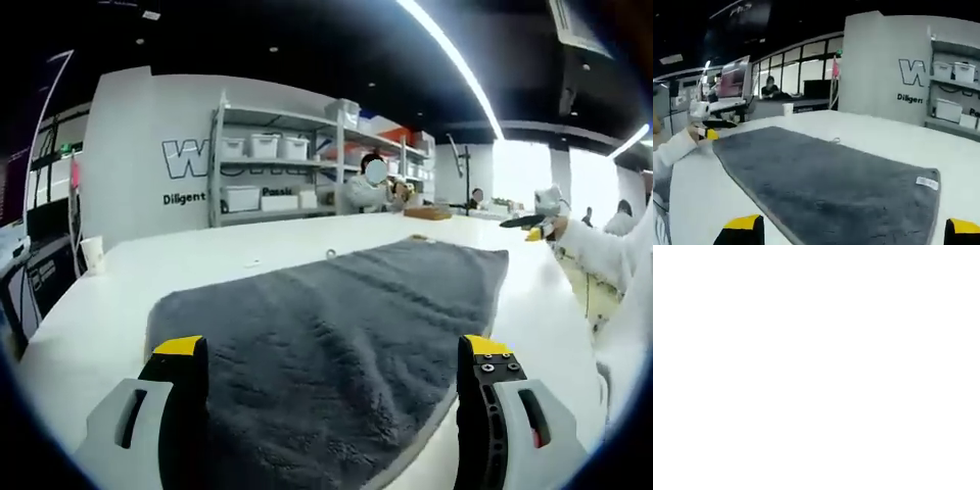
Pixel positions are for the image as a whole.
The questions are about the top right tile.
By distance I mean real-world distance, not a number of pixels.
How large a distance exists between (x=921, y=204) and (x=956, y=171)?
0.239 meters

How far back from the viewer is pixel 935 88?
1.986 metres

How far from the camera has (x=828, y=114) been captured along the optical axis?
46.21 inches

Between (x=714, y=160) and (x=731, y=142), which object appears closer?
(x=714, y=160)

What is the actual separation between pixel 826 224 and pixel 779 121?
2.504ft

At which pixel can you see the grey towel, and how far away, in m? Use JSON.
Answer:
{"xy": [825, 193], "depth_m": 0.255}

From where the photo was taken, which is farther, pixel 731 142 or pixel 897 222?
pixel 731 142

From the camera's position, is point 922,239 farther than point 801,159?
No

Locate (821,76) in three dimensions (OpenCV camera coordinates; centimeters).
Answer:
(9.9, -127.9, 432.1)

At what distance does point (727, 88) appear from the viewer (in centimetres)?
85.7

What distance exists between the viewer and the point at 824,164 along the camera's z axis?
36.3cm

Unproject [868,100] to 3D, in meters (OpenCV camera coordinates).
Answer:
(0.948, -0.421, 2.821)

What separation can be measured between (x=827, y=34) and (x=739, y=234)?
4.525 m

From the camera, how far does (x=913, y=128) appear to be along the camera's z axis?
0.812 m

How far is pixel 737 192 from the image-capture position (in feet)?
0.853

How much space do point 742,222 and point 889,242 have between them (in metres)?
0.168

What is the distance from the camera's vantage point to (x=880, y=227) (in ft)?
0.540

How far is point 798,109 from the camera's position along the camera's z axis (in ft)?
9.049
